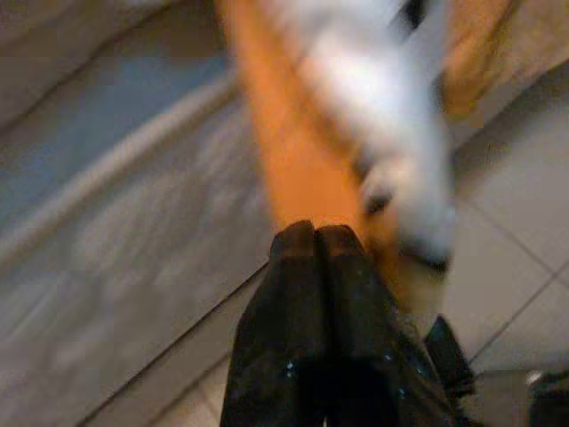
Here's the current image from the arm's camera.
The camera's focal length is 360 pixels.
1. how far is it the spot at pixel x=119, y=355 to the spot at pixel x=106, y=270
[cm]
My estimate is 12.5 cm.
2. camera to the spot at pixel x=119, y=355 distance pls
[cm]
Approximately 26.4 cm.
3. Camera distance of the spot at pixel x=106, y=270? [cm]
Its depth is about 17.3 cm.
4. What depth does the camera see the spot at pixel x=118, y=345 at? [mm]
The spot at pixel x=118, y=345 sits about 249 mm away.
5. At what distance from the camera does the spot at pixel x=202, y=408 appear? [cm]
Roughly 54.4 cm.
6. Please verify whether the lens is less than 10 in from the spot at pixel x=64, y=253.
yes
